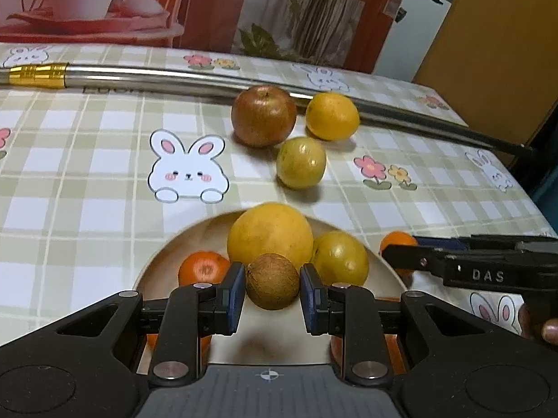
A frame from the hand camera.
Tell me if the yellow lemon seen at (333, 118) is wider than 0.04m. Write 1 for yes and 0 for no.
Answer:
1
Looking at the picture, what's the actual width of the yellow-green fruit seen at (300, 159)?
Answer:
Around 0.044m
Guess how far the yellow lemon seen at (333, 118) is from the lens.
Answer:
Around 0.357m
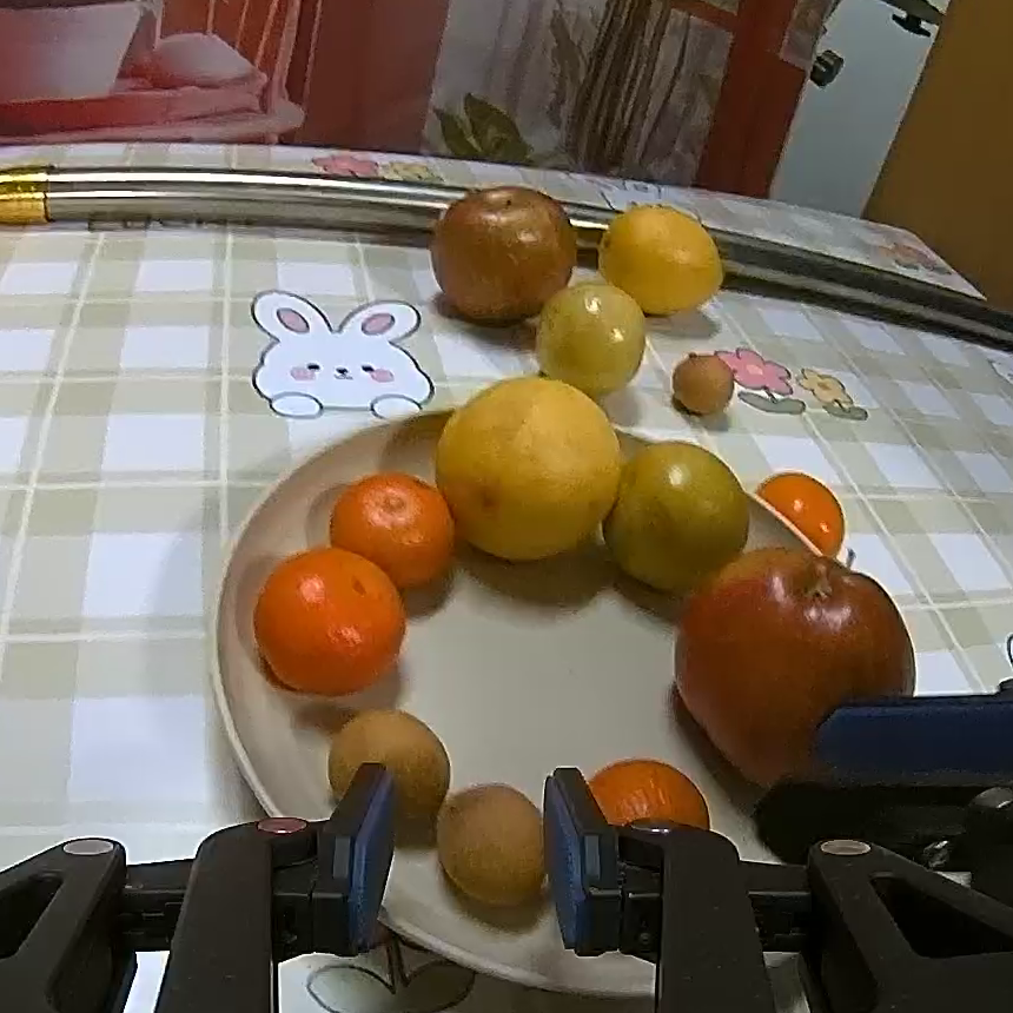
Guess how far the yellow-green fruit seen at (680, 517) is from the lens.
Answer:
Around 0.255m
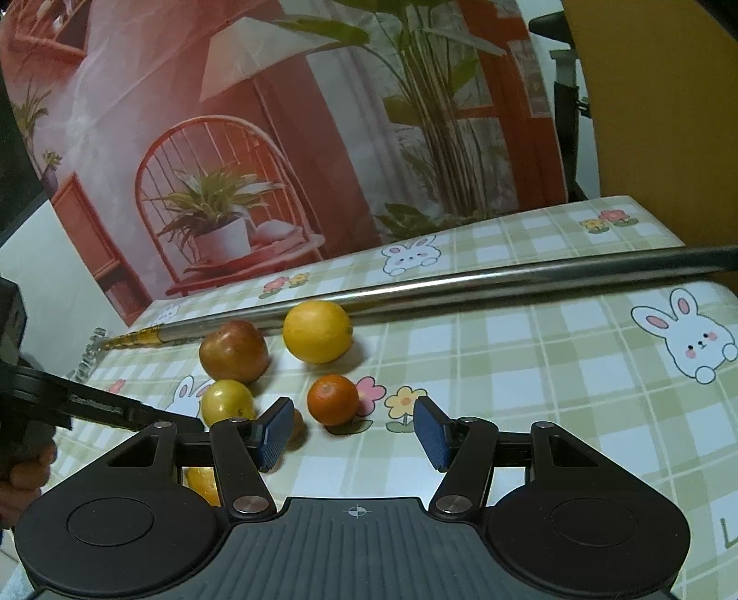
Guess how far the green checked cloth is from the lens.
Answer:
Around 0.202m
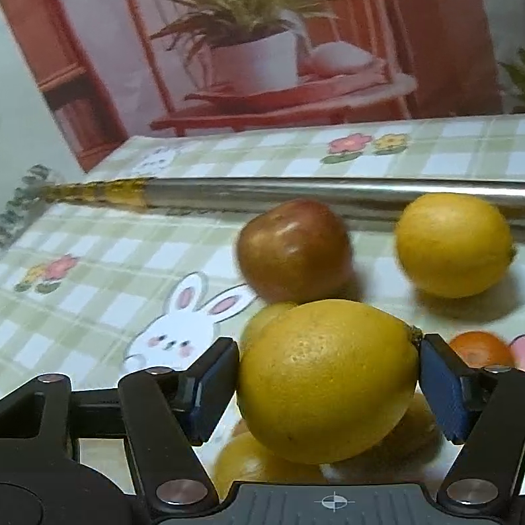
Guess how far the big yellow fruit seen at (326, 379) is from the lens.
Answer:
Around 0.120m
